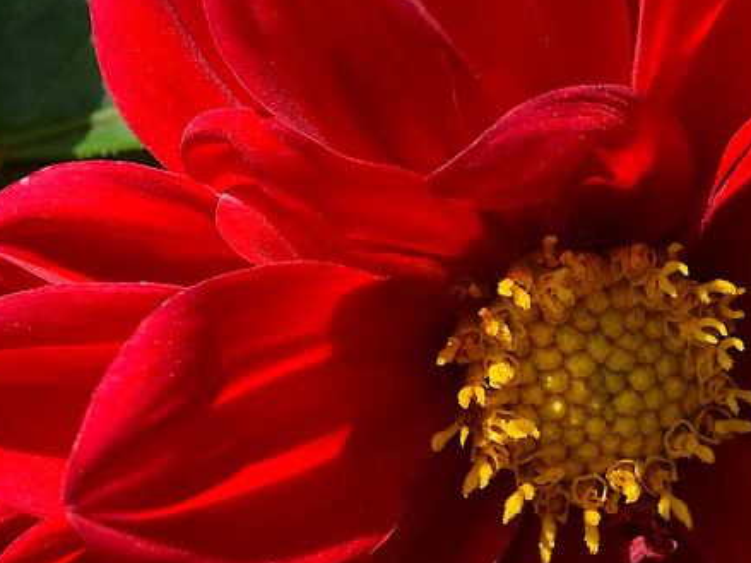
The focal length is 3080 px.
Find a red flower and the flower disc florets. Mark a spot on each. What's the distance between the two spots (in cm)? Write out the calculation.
Red flower: at (570, 349), depth ≈ 23.6 cm
Flower disc florets: at (594, 384), depth ≈ 23.8 cm
Difference across the image ≈ 0.3 cm
Depth difference = 23.8 − 23.6 = 0.2 cm
Distance = √(difference across the image² + depth difference²) = √(0.3² + 0.2²) = 0.4 cm
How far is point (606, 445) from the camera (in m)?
0.238
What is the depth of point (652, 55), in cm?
22.7
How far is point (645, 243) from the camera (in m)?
0.237
